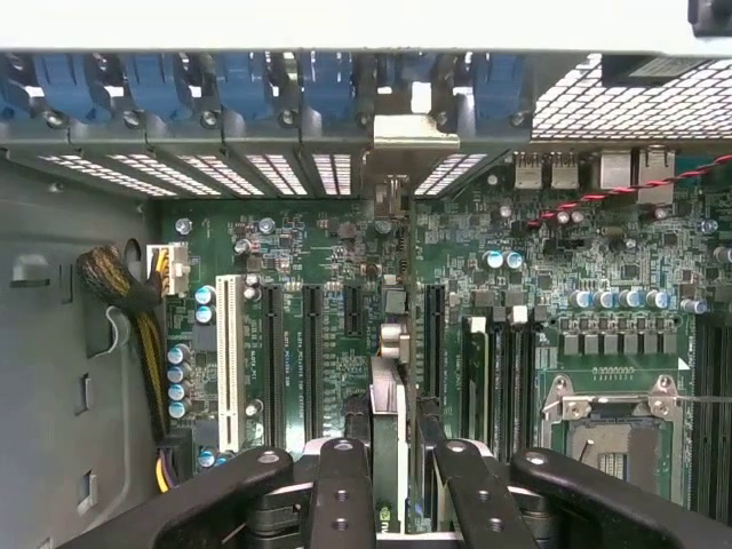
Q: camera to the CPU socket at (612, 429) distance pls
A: 23.2 centimetres
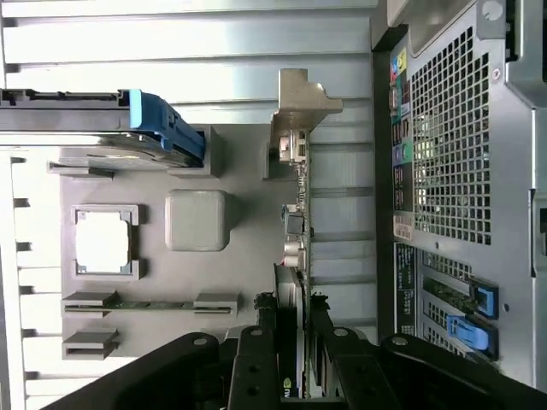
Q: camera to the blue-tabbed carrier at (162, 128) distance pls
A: 15.1 centimetres
